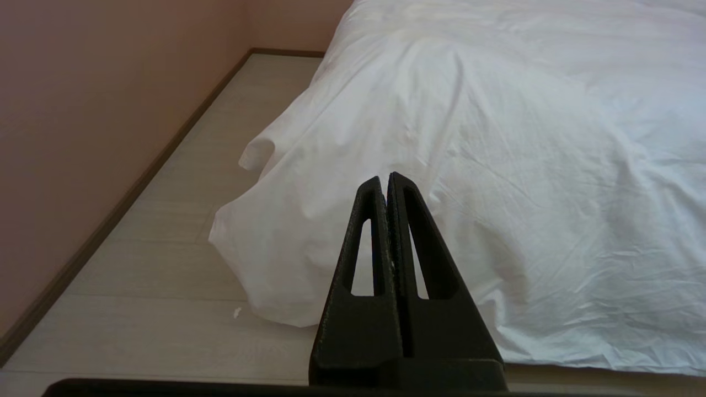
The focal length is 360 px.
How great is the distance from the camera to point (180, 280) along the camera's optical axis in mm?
951

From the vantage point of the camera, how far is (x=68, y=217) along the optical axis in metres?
0.92

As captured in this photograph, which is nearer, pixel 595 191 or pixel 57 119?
pixel 595 191

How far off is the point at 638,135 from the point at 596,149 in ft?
0.26

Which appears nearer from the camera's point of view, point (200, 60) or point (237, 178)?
point (237, 178)

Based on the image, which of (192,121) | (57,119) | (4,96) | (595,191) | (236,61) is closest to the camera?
(595,191)

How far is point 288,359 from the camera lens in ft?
2.63

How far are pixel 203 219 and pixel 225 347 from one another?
1.524 ft

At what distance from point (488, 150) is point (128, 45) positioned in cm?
118.4

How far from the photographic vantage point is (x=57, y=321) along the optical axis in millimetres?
839

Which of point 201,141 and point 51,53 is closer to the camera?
point 51,53

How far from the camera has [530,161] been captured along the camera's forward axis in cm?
51.1

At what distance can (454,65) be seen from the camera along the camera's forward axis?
0.55 metres

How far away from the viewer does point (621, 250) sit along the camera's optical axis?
1.771ft

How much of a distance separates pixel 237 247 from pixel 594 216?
0.55 m

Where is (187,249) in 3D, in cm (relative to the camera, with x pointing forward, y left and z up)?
(103.5, 48.6, -13.6)

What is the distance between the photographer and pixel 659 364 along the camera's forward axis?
62.7 cm

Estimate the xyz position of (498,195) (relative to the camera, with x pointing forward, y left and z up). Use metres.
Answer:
(0.512, -0.205, 0.010)

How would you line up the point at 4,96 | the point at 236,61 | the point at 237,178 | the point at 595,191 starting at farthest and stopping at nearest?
the point at 236,61 → the point at 237,178 → the point at 4,96 → the point at 595,191

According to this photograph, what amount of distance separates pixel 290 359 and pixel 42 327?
58.6cm

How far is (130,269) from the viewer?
0.97 m

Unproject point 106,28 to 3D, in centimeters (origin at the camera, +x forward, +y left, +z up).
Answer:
(102.7, 71.9, 50.2)

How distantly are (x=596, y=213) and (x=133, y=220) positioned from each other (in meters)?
1.20
